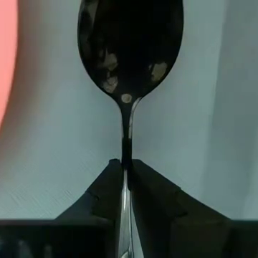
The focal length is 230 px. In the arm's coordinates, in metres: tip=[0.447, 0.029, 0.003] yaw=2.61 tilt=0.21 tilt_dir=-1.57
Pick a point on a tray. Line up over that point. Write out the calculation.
Tray: pixel (215, 107)
Where the gripper would land: (130, 164)
Offset right in the image ≈ 0.039 m
Offset up in the image ≈ 0.029 m
Image right, in the arm's axes = (cos(yaw), sin(yaw)) = (cos(2.61), sin(2.61)) = (-0.862, 0.507)
Image up, in the arm's axes = (-sin(yaw), cos(yaw)) = (-0.507, -0.862)
Move = offset right × image right + offset up × image up = 0.039 × (-0.862, 0.507) + 0.029 × (-0.507, -0.862) = (-0.048, -0.005) m
Target = tip + move = (0.447, 0.029) + (-0.048, -0.005) = (0.399, 0.024) m
Length of the move = √((-0.048)² + (-0.005)²) = 0.048 m
Lined up before moving (within 0.02 m)? 0.048 ≥ 0.02, so no
